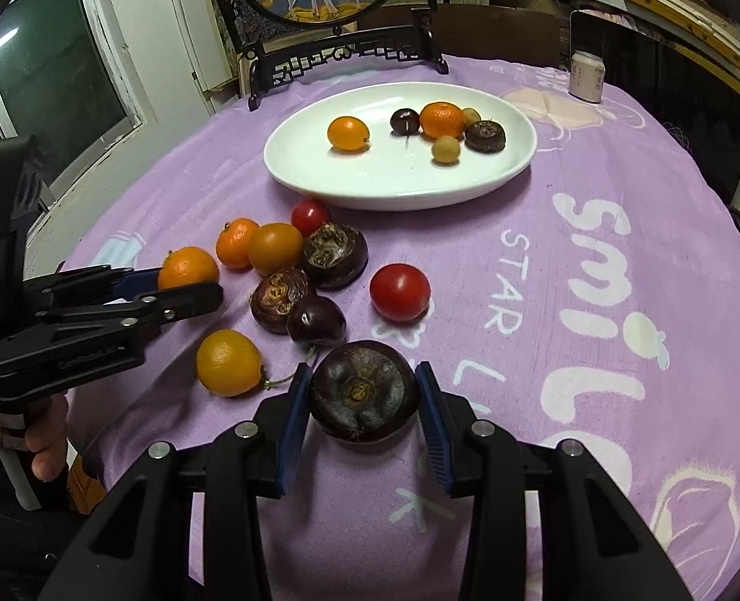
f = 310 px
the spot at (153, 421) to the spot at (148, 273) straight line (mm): 94
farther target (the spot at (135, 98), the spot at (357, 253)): spot at (135, 98)
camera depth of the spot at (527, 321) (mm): 156
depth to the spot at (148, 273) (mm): 160
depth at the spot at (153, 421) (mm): 146
